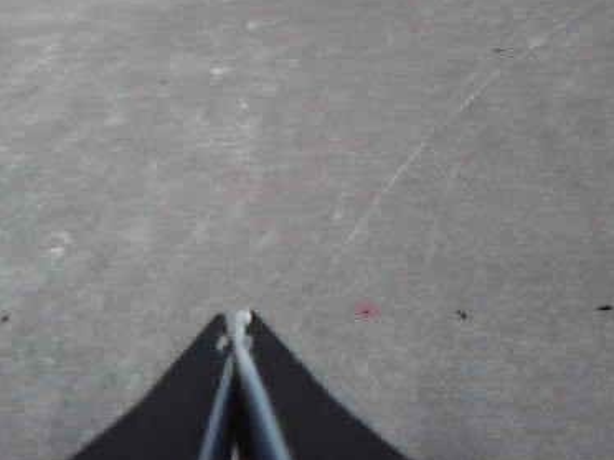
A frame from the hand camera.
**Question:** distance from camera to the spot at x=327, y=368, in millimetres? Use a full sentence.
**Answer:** The spot at x=327, y=368 lies at roughly 284 mm from the camera.

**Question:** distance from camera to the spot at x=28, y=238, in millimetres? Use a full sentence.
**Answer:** The spot at x=28, y=238 lies at roughly 369 mm from the camera.

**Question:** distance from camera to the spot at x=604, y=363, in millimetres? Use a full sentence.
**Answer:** The spot at x=604, y=363 lies at roughly 276 mm from the camera.

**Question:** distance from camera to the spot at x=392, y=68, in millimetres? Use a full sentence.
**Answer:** The spot at x=392, y=68 lies at roughly 482 mm from the camera.

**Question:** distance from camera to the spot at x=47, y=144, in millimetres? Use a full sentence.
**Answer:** The spot at x=47, y=144 lies at roughly 448 mm from the camera.

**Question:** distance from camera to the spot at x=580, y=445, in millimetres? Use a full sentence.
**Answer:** The spot at x=580, y=445 lies at roughly 250 mm from the camera.

